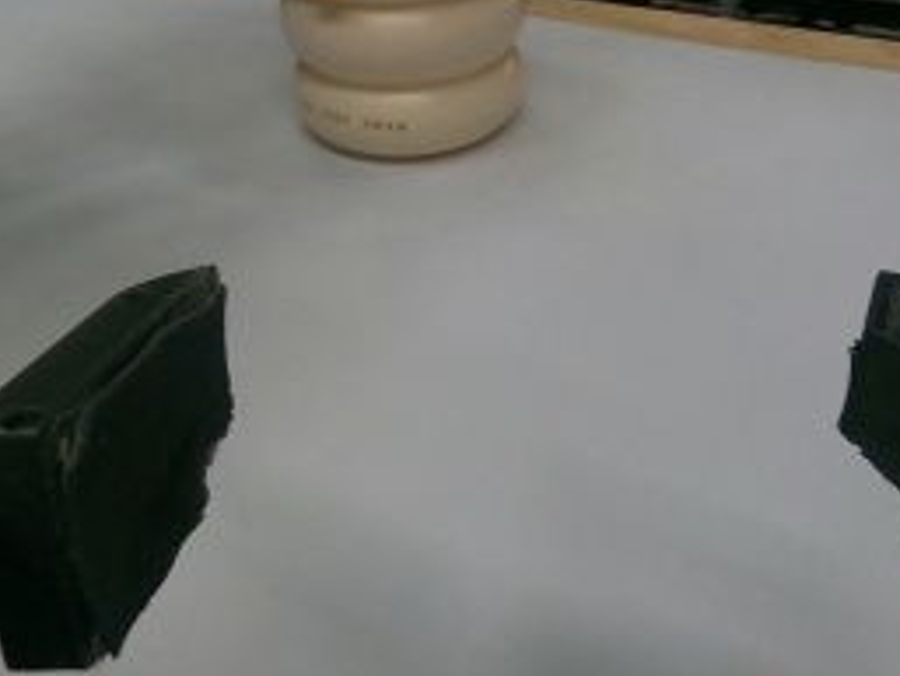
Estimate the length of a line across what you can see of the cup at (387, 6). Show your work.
Actual span: about 9.5 cm
Endpoints: (281, 2), (523, 12)
Apparent span = sqrt((523 - 281)^2 + (12 - 2)^2) = 242 px
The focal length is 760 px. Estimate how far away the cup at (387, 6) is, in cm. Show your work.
Depth = focal length * actual span / apparent span = 760 * 9.5 / 242 = 29.8 cm
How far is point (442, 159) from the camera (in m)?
0.320
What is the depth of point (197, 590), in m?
0.172
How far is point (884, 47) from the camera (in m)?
0.436
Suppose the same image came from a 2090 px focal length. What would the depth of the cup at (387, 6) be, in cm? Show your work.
Depth = focal length * actual span / apparent span = 2090 * 9.5 / 242 = 82.0 cm
